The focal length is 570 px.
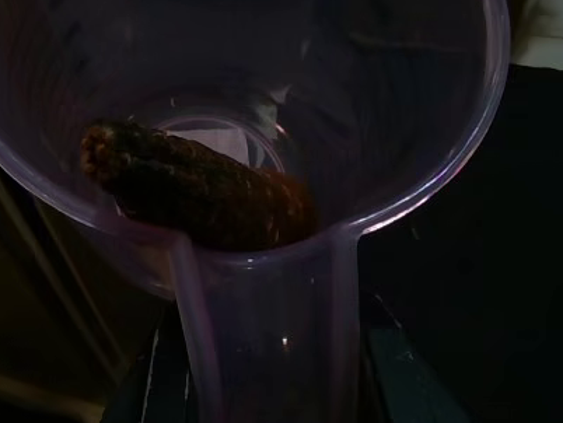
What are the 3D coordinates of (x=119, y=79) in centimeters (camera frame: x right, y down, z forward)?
(-4.2, -3.4, 14.3)

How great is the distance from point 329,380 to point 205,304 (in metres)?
0.021

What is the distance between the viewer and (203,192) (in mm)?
82

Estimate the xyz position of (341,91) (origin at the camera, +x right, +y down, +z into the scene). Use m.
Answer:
(0.014, -0.029, 0.139)

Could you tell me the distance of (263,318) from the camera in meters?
0.080

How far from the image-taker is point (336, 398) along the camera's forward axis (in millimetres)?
80

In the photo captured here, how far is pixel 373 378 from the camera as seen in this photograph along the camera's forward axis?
0.251 feet

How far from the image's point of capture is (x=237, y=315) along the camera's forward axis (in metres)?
0.079

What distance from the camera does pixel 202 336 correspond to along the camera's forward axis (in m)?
0.074

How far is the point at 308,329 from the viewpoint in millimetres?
81

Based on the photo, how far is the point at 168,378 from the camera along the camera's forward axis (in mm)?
72

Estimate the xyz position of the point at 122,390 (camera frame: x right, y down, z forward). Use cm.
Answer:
(-2.1, 2.3, 7.2)

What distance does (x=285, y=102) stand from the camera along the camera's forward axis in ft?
0.509

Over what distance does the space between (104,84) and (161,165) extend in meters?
0.071
